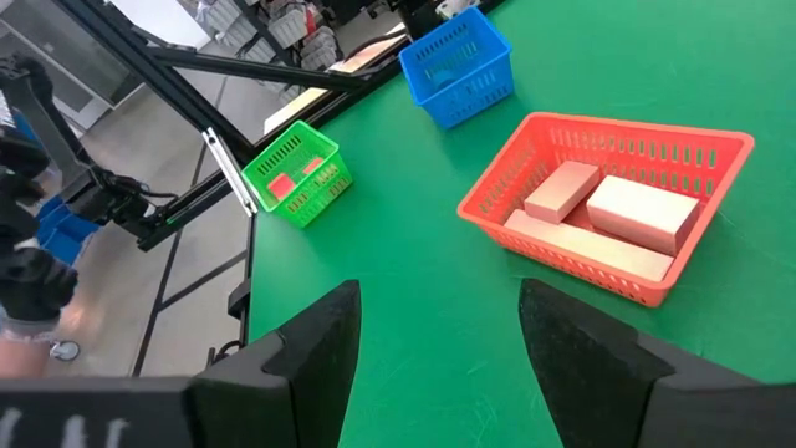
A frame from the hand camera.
**Which is the shorter reach from the fingertips, the tan block @ (598, 248) or the red block @ (573, 179)? Tell me briefly.**
The tan block is the nearer one.

